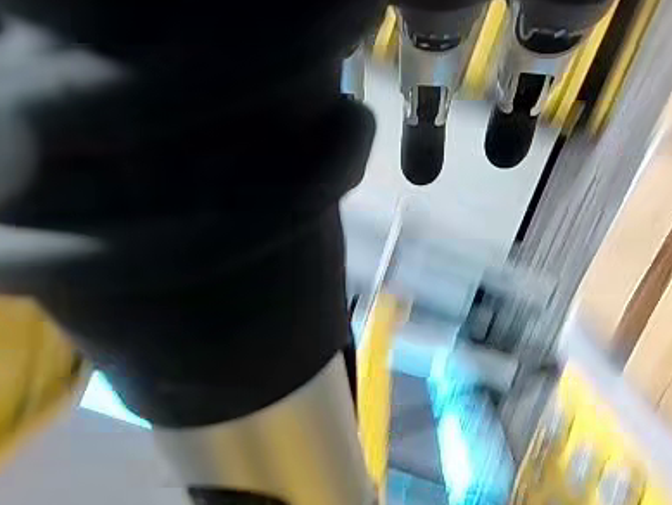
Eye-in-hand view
The z-distance from the camera to the point at x=168, y=263 is 2.8 inches.
In camera coordinates, the point at x=237, y=268 has a depth of 2.7 inches.
The range from the camera to the point at x=56, y=215 is 2.6 inches.
